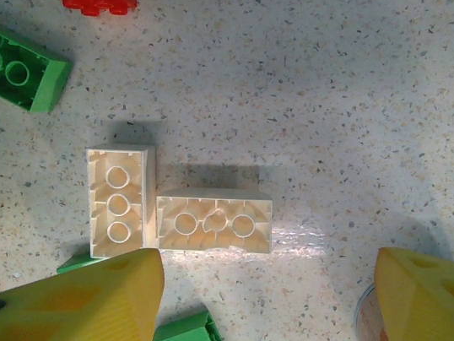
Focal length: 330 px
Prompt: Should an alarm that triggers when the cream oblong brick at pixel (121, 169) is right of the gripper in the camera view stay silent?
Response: yes

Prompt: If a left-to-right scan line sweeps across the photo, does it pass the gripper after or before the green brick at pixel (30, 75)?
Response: after

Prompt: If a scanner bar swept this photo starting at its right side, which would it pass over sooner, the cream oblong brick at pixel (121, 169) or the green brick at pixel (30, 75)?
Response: the cream oblong brick

